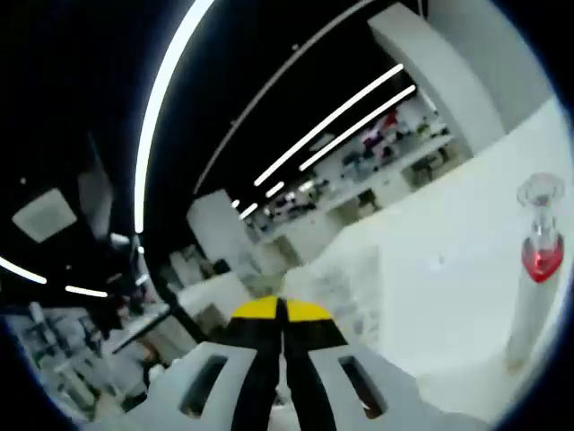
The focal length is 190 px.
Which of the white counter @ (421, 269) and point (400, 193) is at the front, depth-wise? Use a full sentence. Of point (400, 193) and the white counter @ (421, 269), the one nearer the lens is the white counter @ (421, 269).
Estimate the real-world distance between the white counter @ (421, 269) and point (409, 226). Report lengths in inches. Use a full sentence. A string stretched from the white counter @ (421, 269) to point (409, 226) would measure 9.3 in.
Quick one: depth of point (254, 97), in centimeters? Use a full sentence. The camera is separated from point (254, 97) by 242.5 cm.
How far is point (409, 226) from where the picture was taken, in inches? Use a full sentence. The depth of point (409, 226) is 19.0 in.
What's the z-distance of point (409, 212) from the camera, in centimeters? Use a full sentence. Point (409, 212) sits 57.3 cm from the camera.
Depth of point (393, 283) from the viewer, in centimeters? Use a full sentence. In camera coordinates, point (393, 283) has a depth of 31.7 cm.
